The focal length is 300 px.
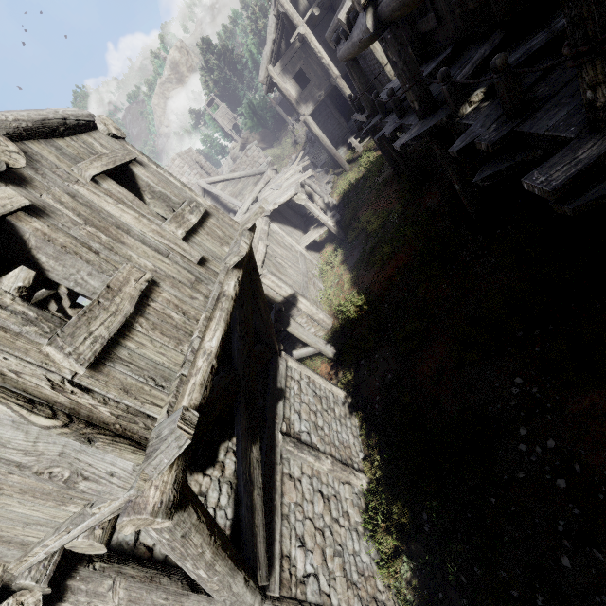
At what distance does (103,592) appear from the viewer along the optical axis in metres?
3.07

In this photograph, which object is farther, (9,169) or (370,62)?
(370,62)

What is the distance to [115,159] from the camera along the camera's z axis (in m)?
4.23

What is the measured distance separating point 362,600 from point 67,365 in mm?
6055

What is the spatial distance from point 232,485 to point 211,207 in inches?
187

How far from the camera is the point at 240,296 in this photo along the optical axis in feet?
17.5

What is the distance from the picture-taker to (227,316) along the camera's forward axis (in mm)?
3725

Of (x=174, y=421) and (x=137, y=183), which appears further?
(x=137, y=183)

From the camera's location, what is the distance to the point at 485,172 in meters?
4.52

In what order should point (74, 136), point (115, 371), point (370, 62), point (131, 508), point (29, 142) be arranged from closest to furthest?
point (131, 508)
point (115, 371)
point (29, 142)
point (74, 136)
point (370, 62)

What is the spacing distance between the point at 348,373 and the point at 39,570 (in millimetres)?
8312

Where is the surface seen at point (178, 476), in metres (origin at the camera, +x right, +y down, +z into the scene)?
(-0.88, 1.23, 2.15)

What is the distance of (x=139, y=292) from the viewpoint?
3031 mm

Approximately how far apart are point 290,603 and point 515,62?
8726 millimetres

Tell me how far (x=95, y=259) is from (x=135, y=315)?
0.68 m

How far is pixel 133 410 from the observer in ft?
7.66

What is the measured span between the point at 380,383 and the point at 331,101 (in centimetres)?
2328

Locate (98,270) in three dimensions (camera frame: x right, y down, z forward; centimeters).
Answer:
(-196, -31, 290)

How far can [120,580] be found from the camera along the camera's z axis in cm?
318

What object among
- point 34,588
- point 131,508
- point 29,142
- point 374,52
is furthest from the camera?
point 374,52

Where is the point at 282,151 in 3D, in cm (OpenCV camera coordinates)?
(-277, -2071, 4128)

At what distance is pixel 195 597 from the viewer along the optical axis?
11.6 feet

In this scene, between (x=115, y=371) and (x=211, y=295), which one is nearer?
(x=115, y=371)
